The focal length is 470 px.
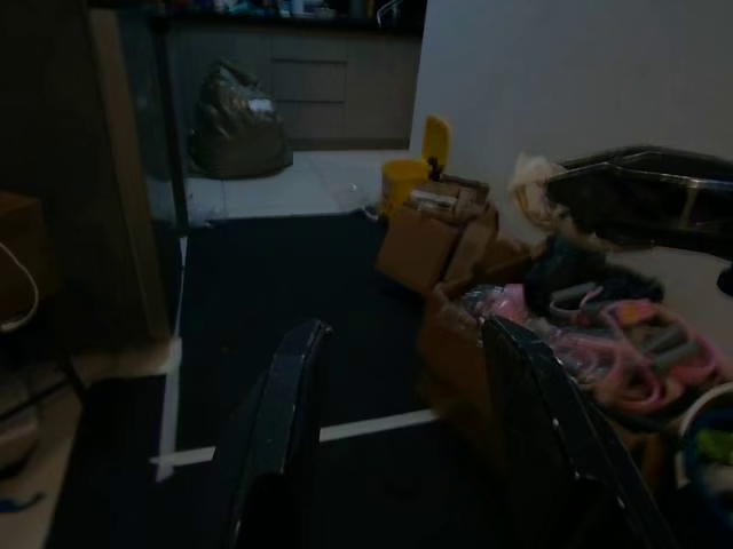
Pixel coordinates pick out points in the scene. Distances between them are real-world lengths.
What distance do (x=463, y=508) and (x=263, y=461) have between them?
954 mm

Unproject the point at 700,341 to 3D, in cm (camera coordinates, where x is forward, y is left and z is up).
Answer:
(87.5, -62.5, -13.2)

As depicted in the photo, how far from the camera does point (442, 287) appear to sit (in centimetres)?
101.7

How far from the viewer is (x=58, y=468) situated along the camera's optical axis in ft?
2.940

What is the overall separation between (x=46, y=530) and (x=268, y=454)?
102.1cm

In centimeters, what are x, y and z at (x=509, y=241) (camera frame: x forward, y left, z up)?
(128.2, -38.0, 8.4)

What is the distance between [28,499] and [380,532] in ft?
2.141

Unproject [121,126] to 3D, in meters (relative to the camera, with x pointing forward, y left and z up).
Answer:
(0.950, 0.516, 0.302)

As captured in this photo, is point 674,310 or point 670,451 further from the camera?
point 674,310

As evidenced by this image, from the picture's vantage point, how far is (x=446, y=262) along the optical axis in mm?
1351

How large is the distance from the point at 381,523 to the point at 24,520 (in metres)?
0.637

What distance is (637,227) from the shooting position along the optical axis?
0.491 ft

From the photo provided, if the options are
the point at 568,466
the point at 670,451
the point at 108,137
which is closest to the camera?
the point at 568,466

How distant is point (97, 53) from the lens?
88.3cm

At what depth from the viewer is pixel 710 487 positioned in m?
0.730

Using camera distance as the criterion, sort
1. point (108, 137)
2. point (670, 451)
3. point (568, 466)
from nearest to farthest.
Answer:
point (568, 466)
point (670, 451)
point (108, 137)

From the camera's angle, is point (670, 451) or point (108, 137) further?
point (108, 137)

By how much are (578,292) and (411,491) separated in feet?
1.763

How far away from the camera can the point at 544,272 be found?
1054 millimetres

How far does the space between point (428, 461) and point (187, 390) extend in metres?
0.579

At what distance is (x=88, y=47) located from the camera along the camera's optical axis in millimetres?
875

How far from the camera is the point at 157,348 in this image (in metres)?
1.194

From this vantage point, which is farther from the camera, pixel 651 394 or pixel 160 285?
pixel 160 285
